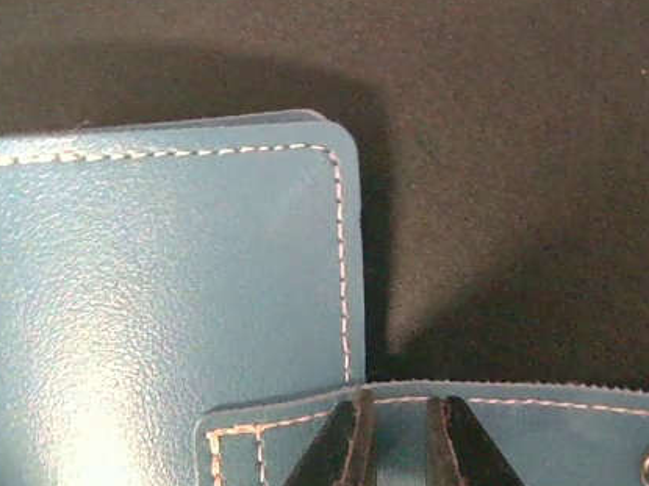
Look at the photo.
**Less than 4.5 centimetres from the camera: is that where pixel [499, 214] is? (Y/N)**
N

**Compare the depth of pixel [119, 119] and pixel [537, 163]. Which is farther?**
pixel [119, 119]

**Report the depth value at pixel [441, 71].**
roughly 9.0 centimetres

